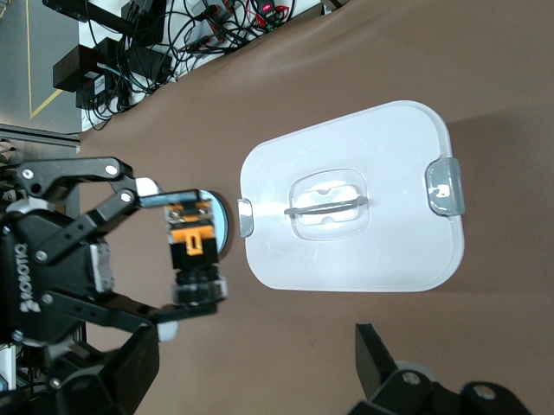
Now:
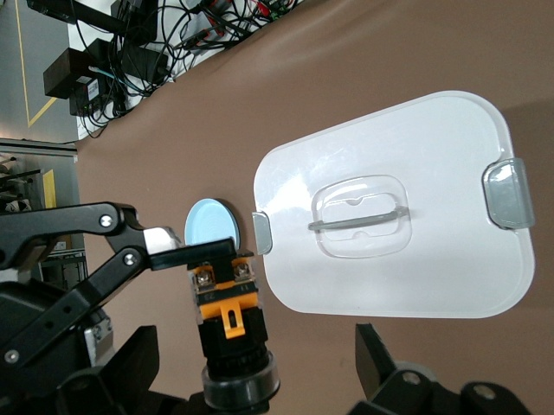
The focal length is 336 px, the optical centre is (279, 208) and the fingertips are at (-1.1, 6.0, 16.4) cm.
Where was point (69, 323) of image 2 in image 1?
[81, 236]
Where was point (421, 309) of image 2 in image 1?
[373, 284]
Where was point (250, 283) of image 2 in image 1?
[208, 219]
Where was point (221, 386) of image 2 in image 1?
[183, 288]
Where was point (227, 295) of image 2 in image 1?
[191, 225]
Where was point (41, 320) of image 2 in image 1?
[63, 233]
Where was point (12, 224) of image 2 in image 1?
[47, 167]
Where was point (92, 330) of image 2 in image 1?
[96, 246]
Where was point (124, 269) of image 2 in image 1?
[121, 203]
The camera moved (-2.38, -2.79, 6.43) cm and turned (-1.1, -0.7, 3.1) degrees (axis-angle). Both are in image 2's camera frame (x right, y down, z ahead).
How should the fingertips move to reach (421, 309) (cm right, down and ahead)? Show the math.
Same point in image 1: (373, 284)
Lens distortion: small
With the camera's turn undone = (373, 284) rotated by (1.1, 0.7, -3.1) degrees = (381, 272)
Parallax in x = 381 - 421 = -40 px
Pixels from centre = 381 - 279 = 102 px
Depth = (focal length * move right - pixels from centre * move ahead) / parallax = (336 * (-2.38) - 102 * 6.43) / (-40) = (-799.68 - 655.86) / (-40) = -1455.54 / (-40) = 36.4 cm
Right of the camera: about 15.6 cm
Down from the camera: about 11.1 cm
Offset = (right, down, depth) - fingertips = (15.6, 11.1, 36.4) - (-1.1, 6.0, 16.4) = (16.7, 5.1, 20.0) cm
Between the fingers? no
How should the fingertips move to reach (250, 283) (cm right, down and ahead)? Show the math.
Same point in image 1: (208, 219)
Lens distortion: small
With the camera's turn undone = (208, 219) rotated by (1.1, 0.7, -3.1) degrees = (213, 216)
Parallax in y = 216 - 283 = -67 px
Pixels from centre = 216 - 208 = 8 px
Depth = (focal length * move down - pixels from centre * move ahead) / parallax = (336 * (-2.79) - 8 * 6.43) / (-67) = (-937.44 - 51.44) / (-67) = -988.88 / (-67) = 14.8 cm
Right of the camera = (x - centre x) * depth / focal length = (250 - 279) * 14.8 / 336 = -1.3 cm
Down from the camera = (y - centre y) * depth / focal length = (283 - 208) * 14.8 / 336 = 3.3 cm
Offset = (right, down, depth) - fingertips = (-1.3, 3.3, 14.8) - (-1.1, 6.0, 16.4) = (-0.2, -2.7, -1.6) cm
Between the fingers? no
